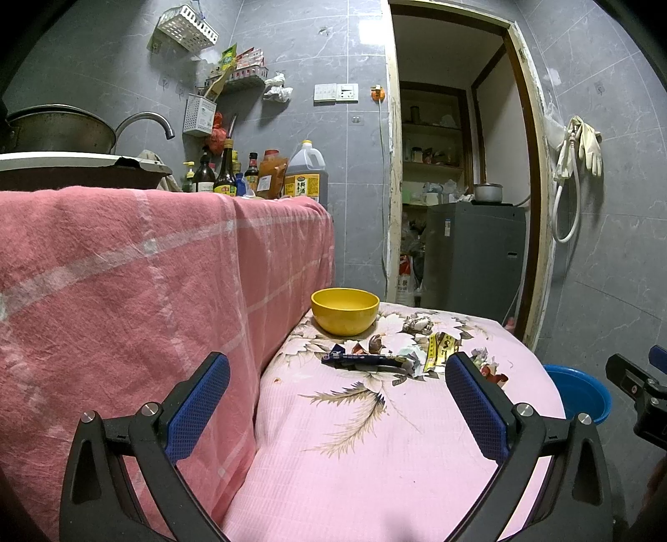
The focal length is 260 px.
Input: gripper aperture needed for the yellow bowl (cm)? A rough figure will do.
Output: I'd put it at 12cm.
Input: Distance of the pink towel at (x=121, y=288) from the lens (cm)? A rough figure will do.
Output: The depth is 10cm.
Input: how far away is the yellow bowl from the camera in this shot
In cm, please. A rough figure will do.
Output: The camera is 45cm from the yellow bowl.
